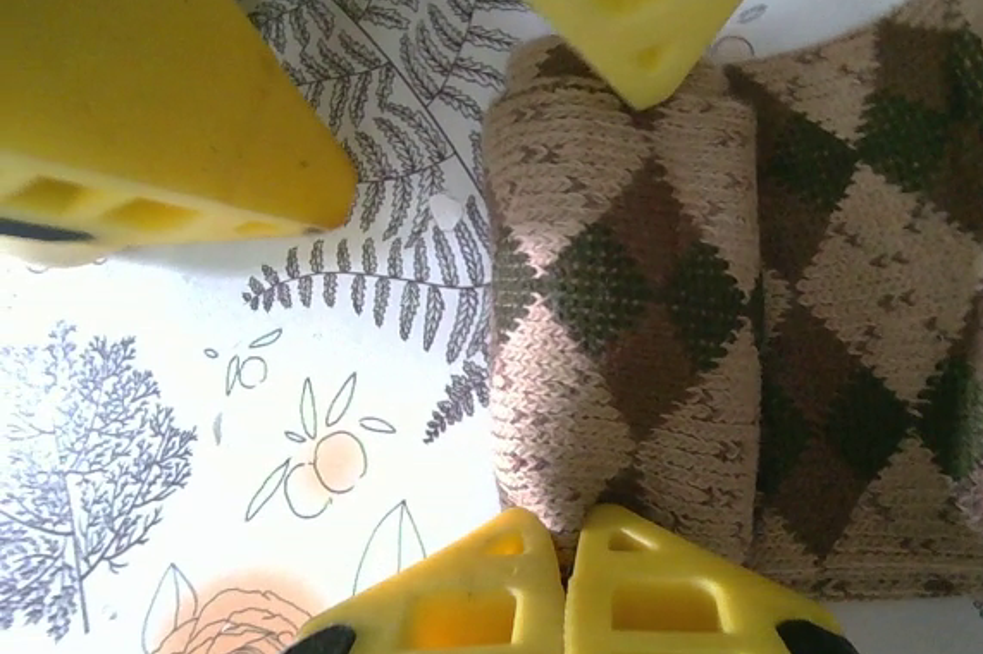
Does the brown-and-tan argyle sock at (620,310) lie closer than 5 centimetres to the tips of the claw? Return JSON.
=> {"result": true}
